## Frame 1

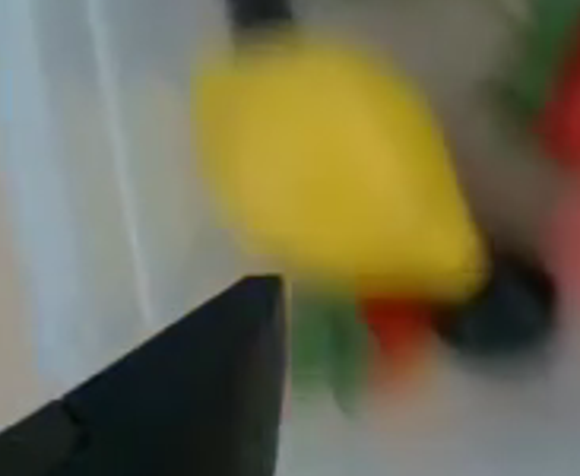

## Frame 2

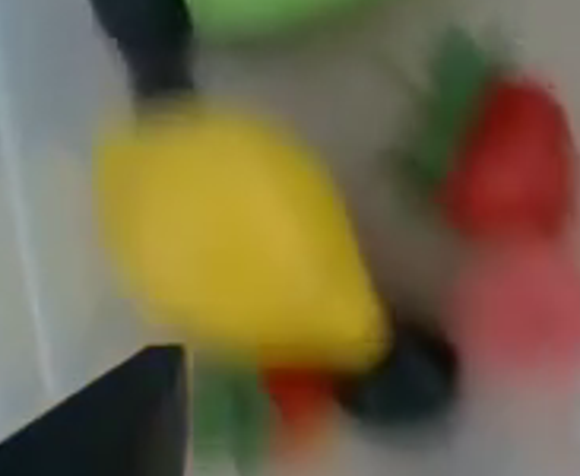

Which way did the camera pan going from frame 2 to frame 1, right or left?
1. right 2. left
2

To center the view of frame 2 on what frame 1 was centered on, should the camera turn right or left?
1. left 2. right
1

